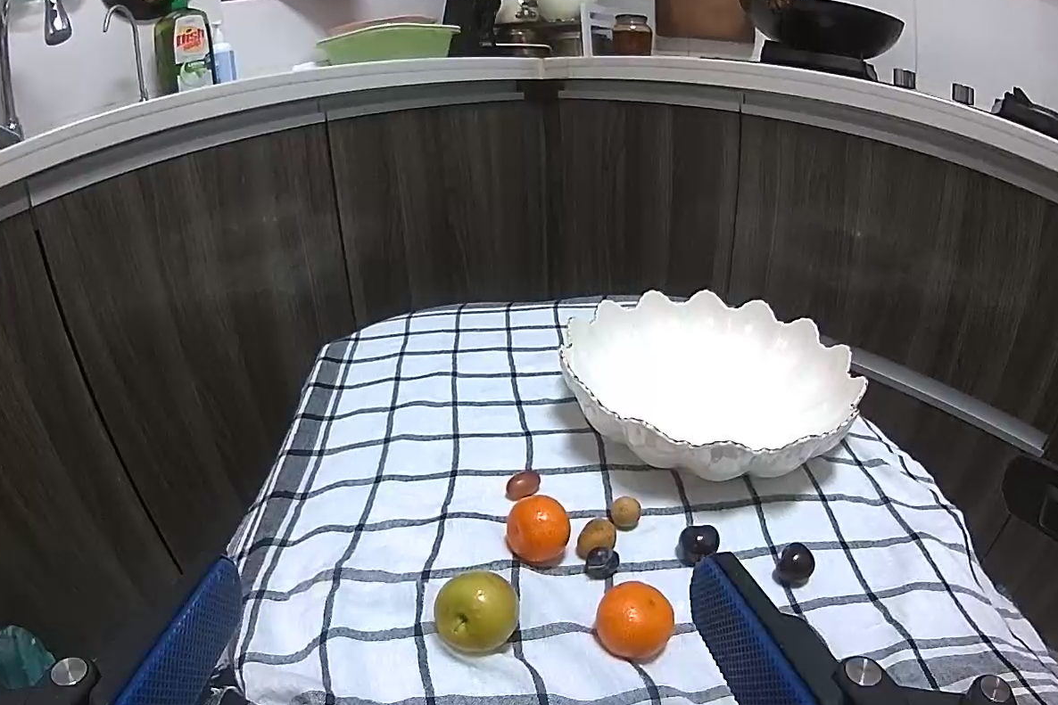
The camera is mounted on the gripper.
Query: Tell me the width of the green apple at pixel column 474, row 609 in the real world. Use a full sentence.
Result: Width-wise, the green apple at pixel column 474, row 609 comes in at 46 millimeters.
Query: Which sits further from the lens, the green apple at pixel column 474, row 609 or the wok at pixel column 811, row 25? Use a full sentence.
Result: Of the pair the wok at pixel column 811, row 25 and the green apple at pixel column 474, row 609, the one farther out is the wok.
